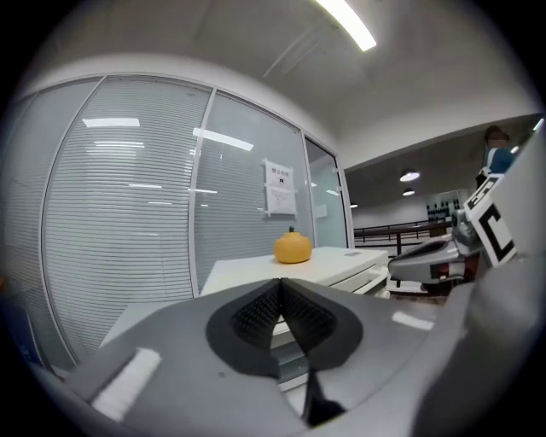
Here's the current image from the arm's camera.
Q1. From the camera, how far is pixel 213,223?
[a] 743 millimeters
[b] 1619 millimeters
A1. a

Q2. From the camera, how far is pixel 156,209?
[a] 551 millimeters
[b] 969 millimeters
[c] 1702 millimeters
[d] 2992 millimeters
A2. a

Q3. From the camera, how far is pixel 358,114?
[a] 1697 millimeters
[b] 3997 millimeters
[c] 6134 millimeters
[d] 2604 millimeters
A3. a

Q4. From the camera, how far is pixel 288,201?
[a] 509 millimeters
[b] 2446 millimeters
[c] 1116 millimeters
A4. c

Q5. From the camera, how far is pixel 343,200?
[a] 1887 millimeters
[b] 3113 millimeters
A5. a

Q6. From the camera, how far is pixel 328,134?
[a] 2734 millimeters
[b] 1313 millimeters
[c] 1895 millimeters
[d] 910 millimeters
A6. c

